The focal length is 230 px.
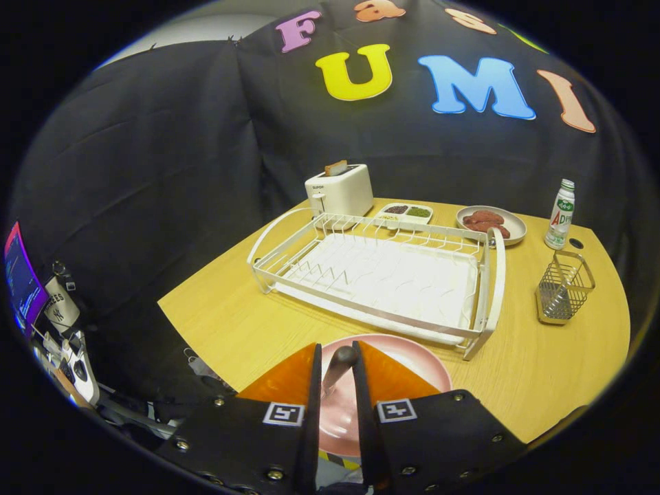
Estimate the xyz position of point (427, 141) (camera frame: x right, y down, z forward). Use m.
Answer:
(0.323, -0.415, 0.631)

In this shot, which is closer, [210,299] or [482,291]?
[482,291]

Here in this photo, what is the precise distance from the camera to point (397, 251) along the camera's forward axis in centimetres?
47.9

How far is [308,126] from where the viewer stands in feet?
2.656

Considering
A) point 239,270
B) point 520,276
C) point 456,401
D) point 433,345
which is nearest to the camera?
point 456,401

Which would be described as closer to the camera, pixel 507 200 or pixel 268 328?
pixel 268 328

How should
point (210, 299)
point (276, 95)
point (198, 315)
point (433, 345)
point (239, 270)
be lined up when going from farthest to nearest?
point (276, 95) > point (239, 270) > point (210, 299) > point (198, 315) > point (433, 345)

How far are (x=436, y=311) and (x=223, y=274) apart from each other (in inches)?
19.79

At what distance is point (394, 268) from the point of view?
0.428 meters

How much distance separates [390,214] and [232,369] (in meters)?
0.610

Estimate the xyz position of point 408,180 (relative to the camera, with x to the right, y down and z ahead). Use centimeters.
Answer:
(27.9, -28.0, 74.7)

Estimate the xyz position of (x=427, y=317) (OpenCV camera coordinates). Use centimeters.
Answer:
(14.5, 11.9, 29.8)

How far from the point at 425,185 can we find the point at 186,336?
2.788 ft

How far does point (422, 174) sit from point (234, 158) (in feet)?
2.658

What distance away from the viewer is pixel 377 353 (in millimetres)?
119

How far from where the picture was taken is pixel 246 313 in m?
0.380

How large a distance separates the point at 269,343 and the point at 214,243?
794 millimetres

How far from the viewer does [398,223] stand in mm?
471

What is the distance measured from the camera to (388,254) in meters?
0.476

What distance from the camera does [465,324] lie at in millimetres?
267

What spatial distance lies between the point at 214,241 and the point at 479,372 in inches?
41.38

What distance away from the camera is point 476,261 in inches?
15.03

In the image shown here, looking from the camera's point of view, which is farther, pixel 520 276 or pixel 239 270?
pixel 239 270
